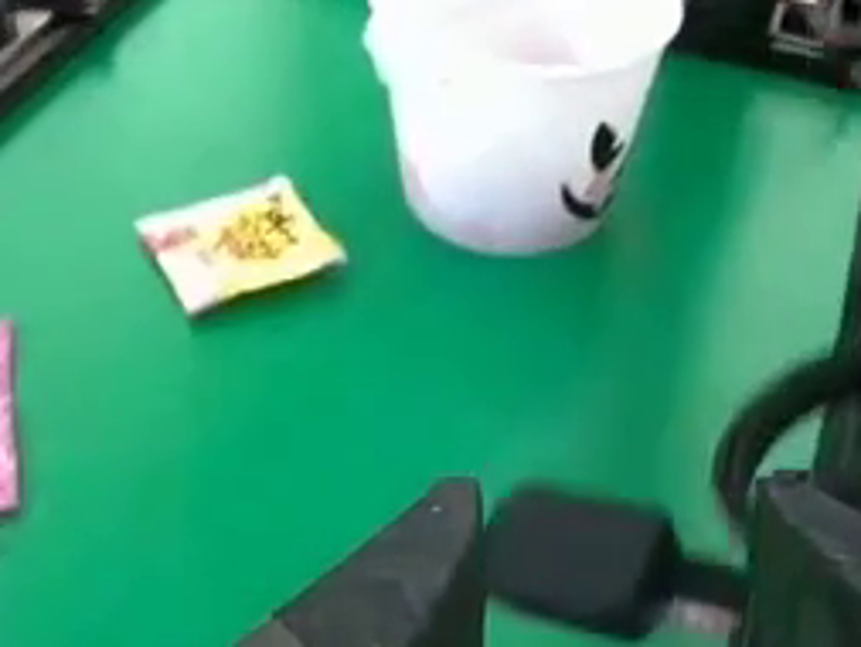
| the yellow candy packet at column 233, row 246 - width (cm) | 7.4 |
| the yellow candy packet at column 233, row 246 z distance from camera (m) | 0.527 |
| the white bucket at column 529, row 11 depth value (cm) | 58.0 |
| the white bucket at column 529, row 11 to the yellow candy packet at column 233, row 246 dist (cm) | 19.8 |
